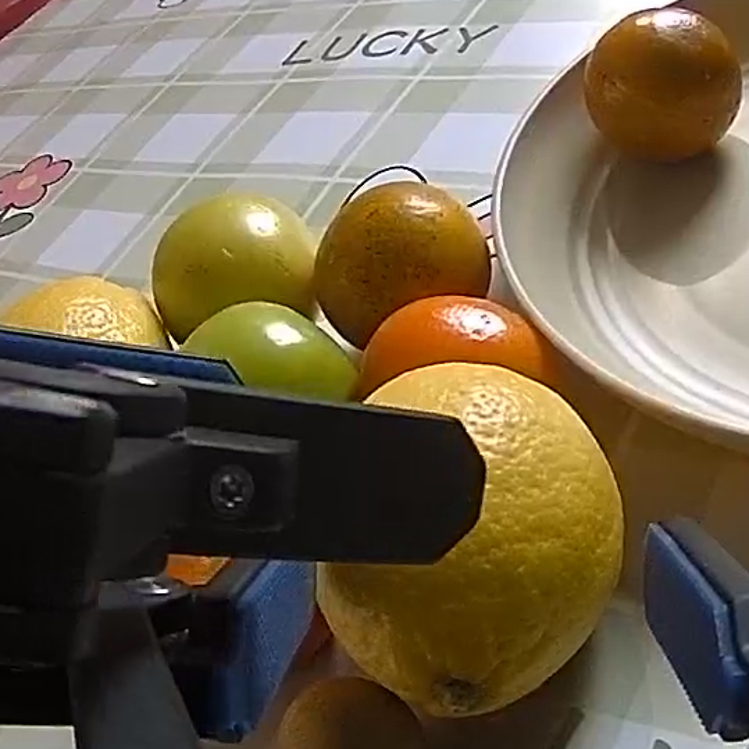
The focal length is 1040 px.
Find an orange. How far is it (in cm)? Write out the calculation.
Location: (450, 327)
Edges: (366, 349), (539, 334)
Apparent size = sqrt((539 - 366)^2 + (349 - 334)^2) = 174 px
Real size ≈ 3.6 cm
Depth = focal length * real size / apparent size = 1040 * 3.6 / 174 = 21.5 cm
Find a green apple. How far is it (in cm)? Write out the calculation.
Location: (235, 246)
Edges: (152, 276), (314, 243)
Apparent size = sqrt((314 - 152)^2 + (276 - 243)^2) = 165 px
Real size ≈ 4.2 cm
Depth = focal length * real size / apparent size = 1040 * 4.2 / 165 = 26.5 cm
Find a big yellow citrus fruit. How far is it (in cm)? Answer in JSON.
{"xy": [474, 628], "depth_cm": 15.3}
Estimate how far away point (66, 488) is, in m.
0.07
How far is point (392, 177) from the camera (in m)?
0.32
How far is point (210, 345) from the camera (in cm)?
21.7
